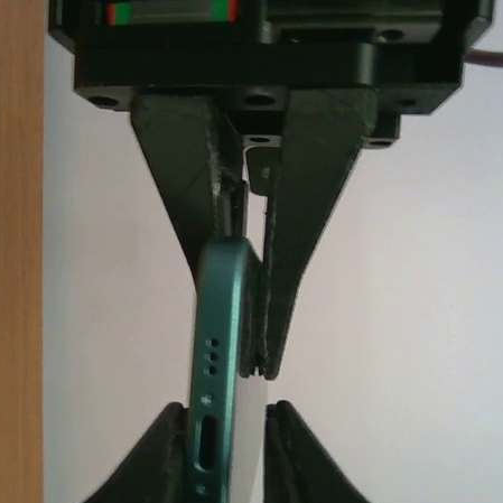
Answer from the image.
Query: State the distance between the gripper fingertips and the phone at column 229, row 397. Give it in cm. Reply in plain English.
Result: Straight-line range from the fingertips to the phone at column 229, row 397: 2.0 centimeters.
